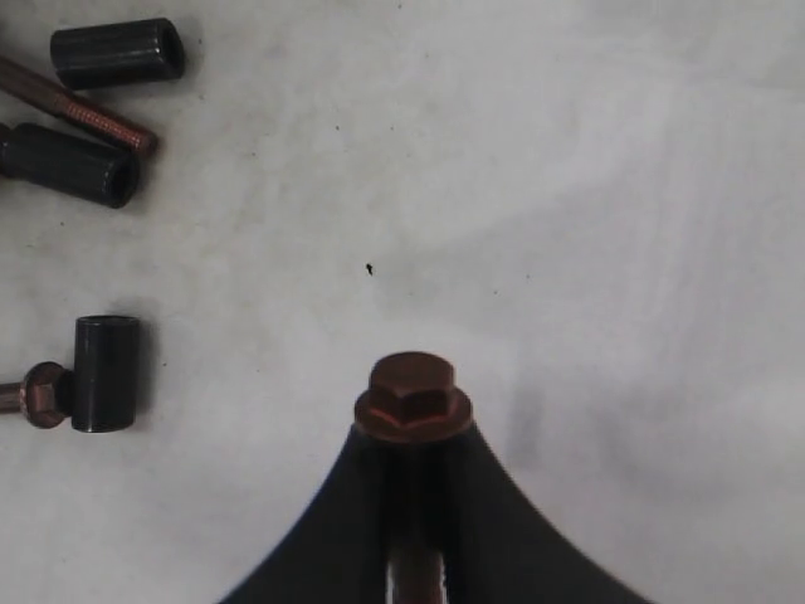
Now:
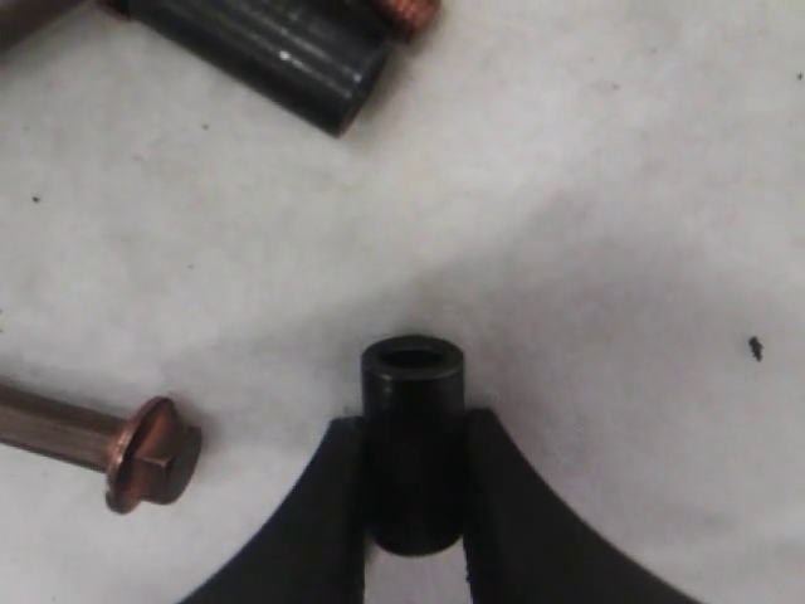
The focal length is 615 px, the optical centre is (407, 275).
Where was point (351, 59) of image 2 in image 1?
[104, 166]
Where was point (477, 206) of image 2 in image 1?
[206, 231]
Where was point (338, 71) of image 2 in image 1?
[103, 176]
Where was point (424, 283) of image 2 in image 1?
[190, 279]
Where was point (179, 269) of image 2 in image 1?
[60, 302]
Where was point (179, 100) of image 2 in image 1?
[46, 213]
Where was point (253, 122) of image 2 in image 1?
[84, 215]
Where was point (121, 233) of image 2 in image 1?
[28, 289]
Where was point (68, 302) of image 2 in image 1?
[6, 334]
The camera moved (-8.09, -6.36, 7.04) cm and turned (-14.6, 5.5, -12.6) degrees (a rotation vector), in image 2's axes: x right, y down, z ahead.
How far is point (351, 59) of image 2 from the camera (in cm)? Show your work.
Match in image 1: (104, 166)
Lens distortion: small
With the camera's turn undone = (104, 166) rotated by (14.6, -5.5, 12.6) degrees = (47, -102)
Disparity in x = 47 - 351 = -304 px
Pixels from centre = 47 - 407 = -360 px
Depth = (focal length * move right - pixels from centre * move ahead) / disparity = (615 * (-8.09) - (-360) * 7.04) / (-304) = (-4975.35 - (-2534.4)) / (-304) = -2440.95 / (-304) = 8.0 cm
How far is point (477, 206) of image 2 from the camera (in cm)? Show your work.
Match in image 1: (206, 231)
Lens distortion: small
With the camera's turn undone = (206, 231) rotated by (14.6, -5.5, 12.6) degrees = (158, 8)
Disparity in x = 158 - 477 = -319 px
Pixels from centre = 158 - 407 = -249 px
Depth = (focal length * move right - pixels from centre * move ahead) / disparity = (615 * (-8.09) - (-249) * 7.04) / (-319) = (-4975.35 - (-1752.96)) / (-319) = -3222.39 / (-319) = 10.1 cm
